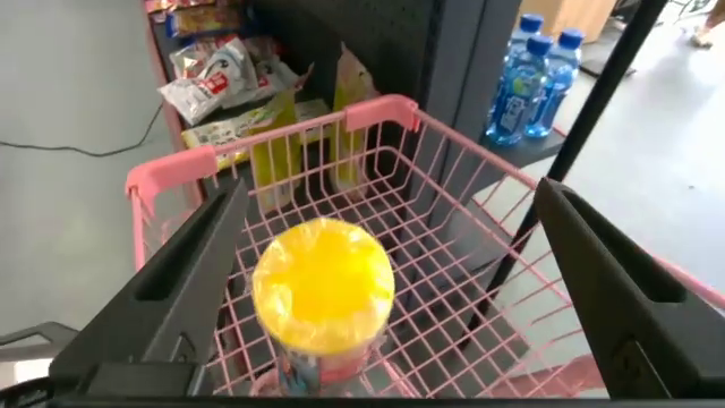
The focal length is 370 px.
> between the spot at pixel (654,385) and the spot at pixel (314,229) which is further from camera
The spot at pixel (314,229)
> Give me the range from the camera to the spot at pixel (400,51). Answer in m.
0.465 meters
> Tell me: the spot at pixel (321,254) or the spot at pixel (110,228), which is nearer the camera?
The spot at pixel (321,254)
